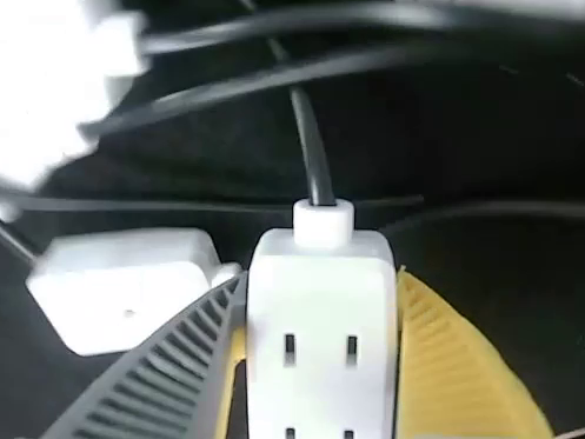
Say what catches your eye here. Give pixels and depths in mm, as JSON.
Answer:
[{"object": "white outlet socket", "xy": [317, 378], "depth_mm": 115}, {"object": "outlet block", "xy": [321, 343], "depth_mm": 114}]

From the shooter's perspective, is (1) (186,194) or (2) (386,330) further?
(1) (186,194)

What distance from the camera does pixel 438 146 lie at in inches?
5.52

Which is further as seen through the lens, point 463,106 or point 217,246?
point 217,246

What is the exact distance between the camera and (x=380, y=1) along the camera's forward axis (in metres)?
0.118

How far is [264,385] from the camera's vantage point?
11.6 centimetres

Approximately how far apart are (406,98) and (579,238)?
0.070 meters

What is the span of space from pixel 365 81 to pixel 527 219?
6.4cm

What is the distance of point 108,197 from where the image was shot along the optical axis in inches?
6.06

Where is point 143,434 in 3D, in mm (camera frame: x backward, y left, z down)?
(-83, 23, 33)

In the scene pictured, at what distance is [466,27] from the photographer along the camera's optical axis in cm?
11.9

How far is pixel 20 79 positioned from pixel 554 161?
5.19 inches

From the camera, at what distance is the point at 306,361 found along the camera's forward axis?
115 millimetres

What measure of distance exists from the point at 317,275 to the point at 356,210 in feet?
0.146

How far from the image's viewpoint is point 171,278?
0.148 m

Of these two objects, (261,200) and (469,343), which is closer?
(469,343)

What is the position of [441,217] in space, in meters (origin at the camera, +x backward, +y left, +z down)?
(-0.153, -0.043, -0.001)

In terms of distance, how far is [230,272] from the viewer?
0.157 meters
